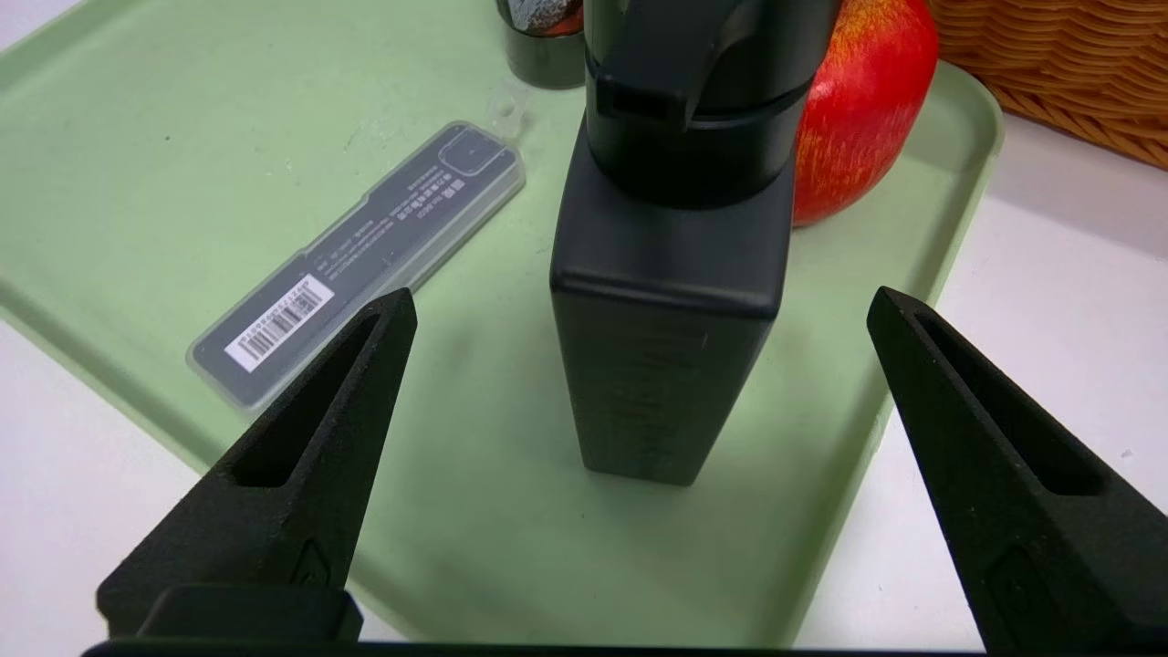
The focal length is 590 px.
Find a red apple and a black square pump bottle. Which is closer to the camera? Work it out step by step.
Red apple: pixel (870, 88), depth ≈ 15.4 cm
Black square pump bottle: pixel (679, 188), depth ≈ 8.2 cm
Comparison: 8.2 < 15.4
Answer: black square pump bottle
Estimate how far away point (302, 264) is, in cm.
19.4
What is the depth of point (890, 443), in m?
0.176
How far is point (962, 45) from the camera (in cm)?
22.1
